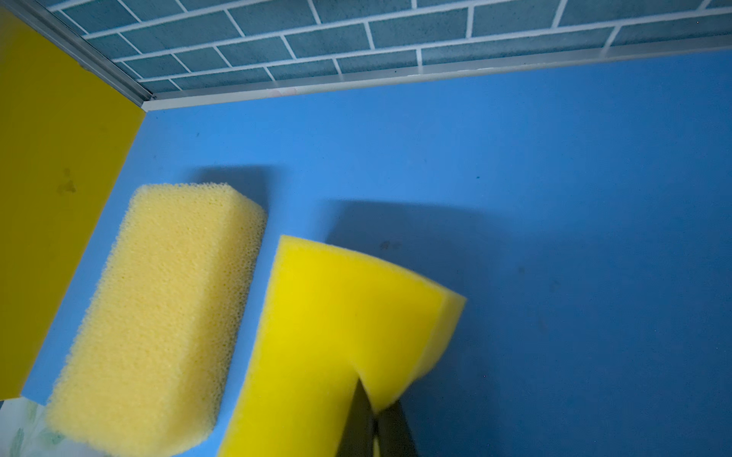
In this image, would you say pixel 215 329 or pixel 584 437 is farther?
pixel 215 329

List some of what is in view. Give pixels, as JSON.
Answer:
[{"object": "bright yellow sponge", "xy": [336, 336]}]

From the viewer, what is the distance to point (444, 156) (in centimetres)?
13.1

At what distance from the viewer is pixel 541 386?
0.309 ft

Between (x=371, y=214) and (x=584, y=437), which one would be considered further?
(x=371, y=214)

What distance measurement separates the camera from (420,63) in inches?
14.25

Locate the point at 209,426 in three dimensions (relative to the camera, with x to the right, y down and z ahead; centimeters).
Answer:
(-7.5, 8.1, 11.9)

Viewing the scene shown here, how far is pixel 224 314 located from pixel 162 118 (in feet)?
0.582

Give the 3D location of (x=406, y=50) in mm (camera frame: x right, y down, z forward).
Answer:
(47, -239, 348)

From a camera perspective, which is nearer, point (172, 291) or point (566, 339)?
point (566, 339)

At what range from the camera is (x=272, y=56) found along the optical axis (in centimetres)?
39.6

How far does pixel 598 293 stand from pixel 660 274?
0.022 meters

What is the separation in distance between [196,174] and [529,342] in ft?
0.694

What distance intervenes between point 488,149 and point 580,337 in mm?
84

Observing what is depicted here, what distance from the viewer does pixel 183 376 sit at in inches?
4.20

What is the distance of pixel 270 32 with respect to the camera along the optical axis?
0.359 metres

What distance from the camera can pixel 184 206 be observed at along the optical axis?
132 millimetres

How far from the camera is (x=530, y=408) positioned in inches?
3.67
